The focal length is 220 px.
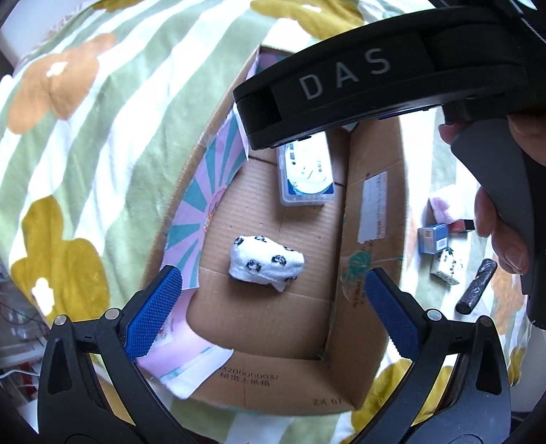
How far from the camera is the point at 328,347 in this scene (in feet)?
0.69

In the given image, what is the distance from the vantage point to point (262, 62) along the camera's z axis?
0.693 feet

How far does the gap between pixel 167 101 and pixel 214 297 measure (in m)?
0.28

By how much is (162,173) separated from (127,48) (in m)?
0.29

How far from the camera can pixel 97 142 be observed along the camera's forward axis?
8.93 inches

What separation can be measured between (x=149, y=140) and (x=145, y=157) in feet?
0.08

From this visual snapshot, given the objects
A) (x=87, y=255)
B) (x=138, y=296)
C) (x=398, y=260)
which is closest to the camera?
(x=138, y=296)

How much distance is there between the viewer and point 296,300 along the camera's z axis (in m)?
0.23

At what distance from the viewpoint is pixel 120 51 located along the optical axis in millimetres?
233

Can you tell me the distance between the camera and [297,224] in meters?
0.25

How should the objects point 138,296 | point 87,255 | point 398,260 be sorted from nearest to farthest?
point 138,296 → point 398,260 → point 87,255

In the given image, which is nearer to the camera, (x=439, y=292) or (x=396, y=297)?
(x=396, y=297)

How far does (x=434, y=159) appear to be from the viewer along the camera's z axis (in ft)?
0.94

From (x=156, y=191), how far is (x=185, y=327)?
16.0 cm

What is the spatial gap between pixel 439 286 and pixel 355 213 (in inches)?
8.06

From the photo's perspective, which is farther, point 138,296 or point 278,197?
point 278,197

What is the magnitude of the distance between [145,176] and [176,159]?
45 mm

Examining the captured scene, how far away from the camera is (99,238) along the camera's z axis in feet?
0.71

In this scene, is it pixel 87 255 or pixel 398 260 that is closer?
pixel 398 260

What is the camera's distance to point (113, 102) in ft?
0.77

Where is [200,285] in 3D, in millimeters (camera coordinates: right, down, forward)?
(-77, 68, 219)

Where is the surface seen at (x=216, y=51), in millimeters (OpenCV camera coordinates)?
(-99, -291, 283)

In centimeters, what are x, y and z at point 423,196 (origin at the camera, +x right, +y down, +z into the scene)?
(22.8, -3.5, 27.3)
